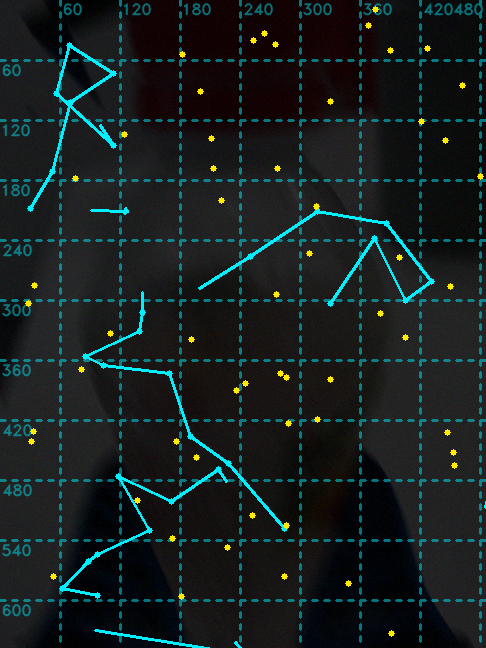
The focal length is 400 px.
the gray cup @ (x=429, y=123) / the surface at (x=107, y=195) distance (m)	0.540
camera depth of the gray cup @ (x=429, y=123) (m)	0.353
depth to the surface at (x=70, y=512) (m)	0.235
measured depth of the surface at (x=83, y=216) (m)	0.640
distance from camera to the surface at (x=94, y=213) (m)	0.643
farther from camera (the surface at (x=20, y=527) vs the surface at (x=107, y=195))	surface at (x=107, y=195)
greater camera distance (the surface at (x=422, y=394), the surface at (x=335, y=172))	surface at (x=335, y=172)
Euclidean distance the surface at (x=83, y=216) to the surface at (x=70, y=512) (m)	0.520
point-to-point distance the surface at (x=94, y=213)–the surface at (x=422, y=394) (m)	0.562
